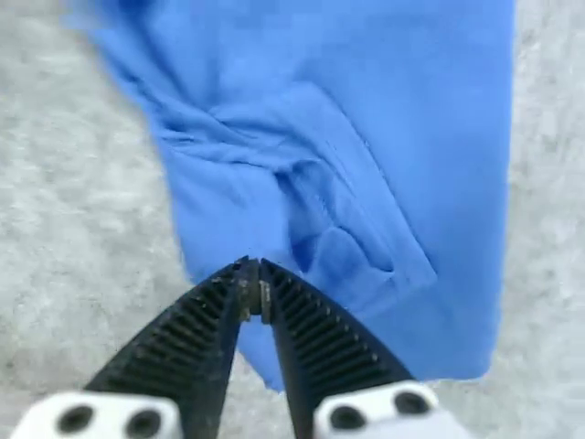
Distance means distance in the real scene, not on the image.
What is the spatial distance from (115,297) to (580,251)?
0.228 meters

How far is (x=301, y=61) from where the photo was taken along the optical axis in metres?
0.159

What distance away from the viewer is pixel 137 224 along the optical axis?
18.4cm

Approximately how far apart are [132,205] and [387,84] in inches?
4.61

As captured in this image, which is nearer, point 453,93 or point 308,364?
point 308,364

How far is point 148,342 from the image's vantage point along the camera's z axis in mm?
93

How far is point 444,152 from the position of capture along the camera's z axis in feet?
0.556

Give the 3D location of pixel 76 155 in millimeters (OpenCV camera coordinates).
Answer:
(-85, -23, 169)

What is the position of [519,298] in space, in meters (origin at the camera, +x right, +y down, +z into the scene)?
(0.120, 0.044, 0.216)

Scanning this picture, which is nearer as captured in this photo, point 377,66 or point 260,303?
point 260,303

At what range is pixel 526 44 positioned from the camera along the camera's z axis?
0.168 m

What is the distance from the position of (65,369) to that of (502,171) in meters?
0.232

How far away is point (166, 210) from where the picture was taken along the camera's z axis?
0.181 meters

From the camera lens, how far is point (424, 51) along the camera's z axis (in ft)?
0.529

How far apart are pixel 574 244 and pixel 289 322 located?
0.172 metres

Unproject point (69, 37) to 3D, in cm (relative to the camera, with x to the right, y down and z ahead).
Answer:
(-7.8, -6.3, 15.0)

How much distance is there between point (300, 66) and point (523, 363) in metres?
0.206

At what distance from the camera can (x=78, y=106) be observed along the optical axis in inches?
6.32

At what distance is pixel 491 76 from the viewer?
6.49 inches

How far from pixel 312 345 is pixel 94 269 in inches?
5.29

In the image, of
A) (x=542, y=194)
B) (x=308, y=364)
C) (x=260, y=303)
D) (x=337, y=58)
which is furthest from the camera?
(x=542, y=194)

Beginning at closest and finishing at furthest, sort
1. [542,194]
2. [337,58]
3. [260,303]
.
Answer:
1. [260,303]
2. [337,58]
3. [542,194]

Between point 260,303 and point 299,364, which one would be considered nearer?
point 299,364
